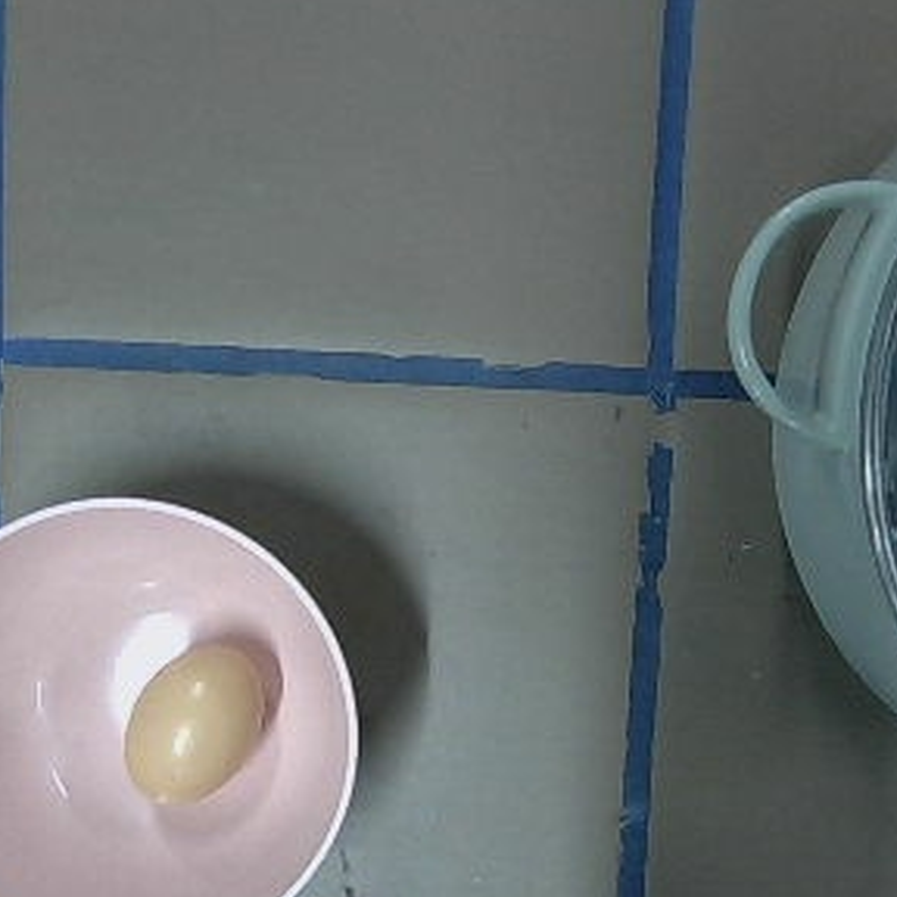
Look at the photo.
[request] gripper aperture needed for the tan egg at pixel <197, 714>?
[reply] about 6cm
